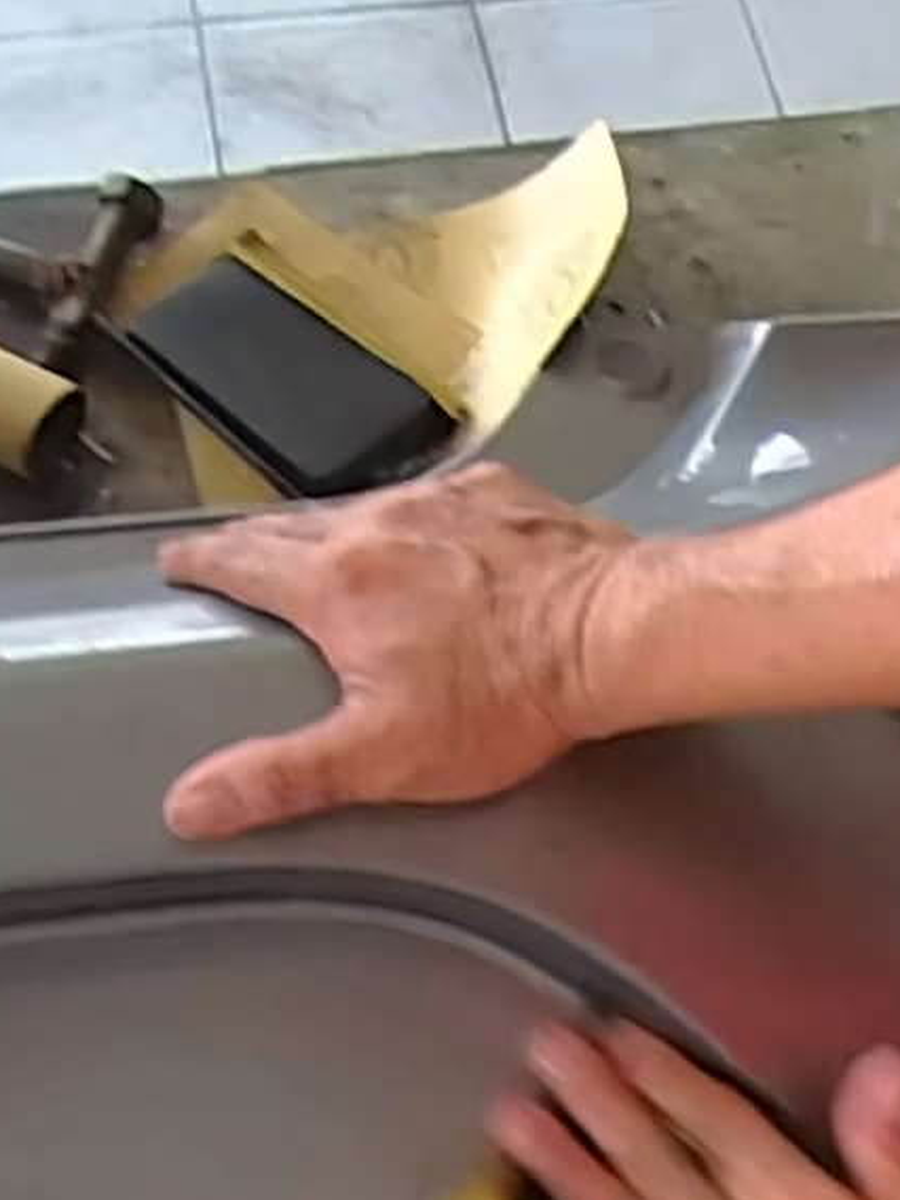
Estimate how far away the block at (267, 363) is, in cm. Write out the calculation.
Edges: (184, 284), (402, 479)
True span ≈ 12.7 cm
Span in pixels = √((402 − 184)² + (479 − 284)²) = 292 px
Focal length ≈ 1420 px
Distance = focal length × true span ÷ span in pixels = 1420 × 12.7 ÷ 292 = 61.8 cm
